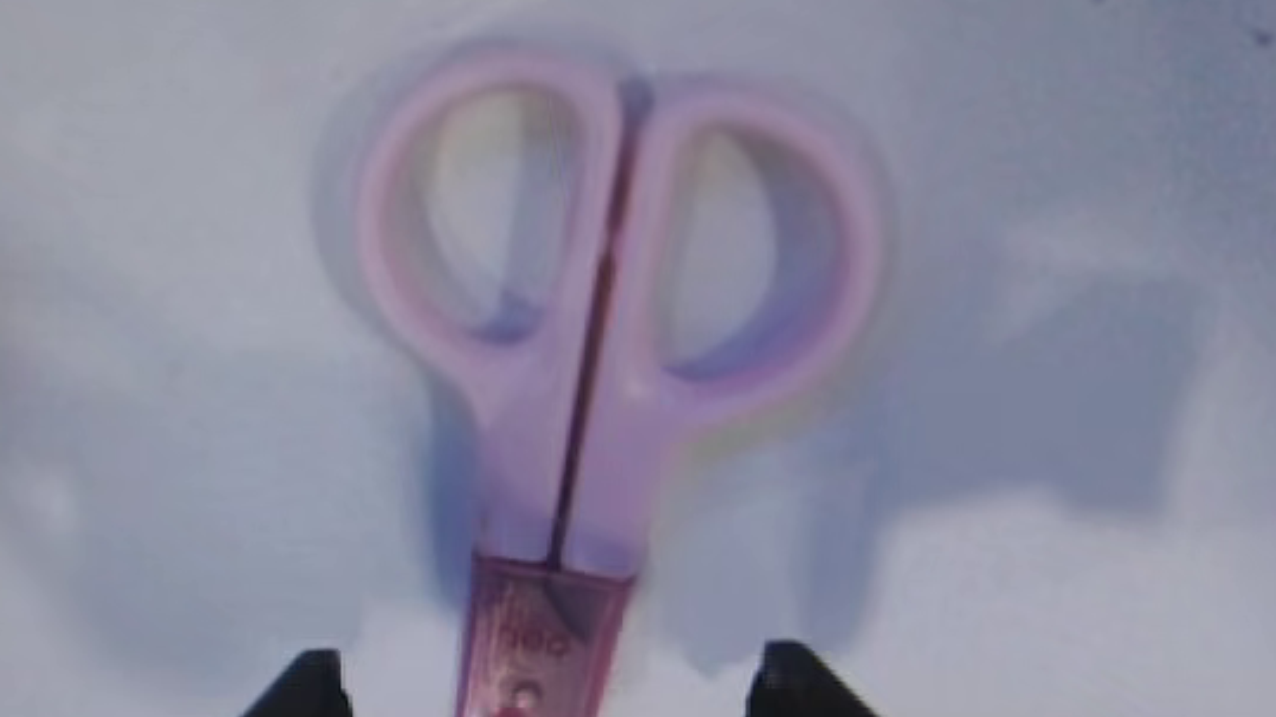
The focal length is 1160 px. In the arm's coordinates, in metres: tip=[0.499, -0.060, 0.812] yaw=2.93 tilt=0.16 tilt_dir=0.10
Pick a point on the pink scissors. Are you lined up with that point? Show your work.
Pink scissors: at (581, 410)
Spot straight below the gripper: (554, 613)
Error right in the image ≈ 0.001 m
Error up in the image ≈ 0.024 m
Image right, in the arm's axes = (cos(yaw), sin(yaw)) = (cos(2.93), sin(2.93)) = (-0.978, 0.210)
Image up, in the arm's axes = (-sin(yaw), cos(yaw)) = (-0.210, -0.978)
Move = error right × image right + error up × image up = 0.001 × (-0.978, 0.210) + 0.024 × (-0.210, -0.978) = (-0.006, -0.023) m
New position = tip + move = (0.499, -0.060) + (-0.006, -0.023) = (0.493, -0.083) m
Length of the move = √((-0.006)² + (-0.023)²) = 0.024 m
Lined up (within 0.02 m)? 0.024 ≥ 0.02, so no
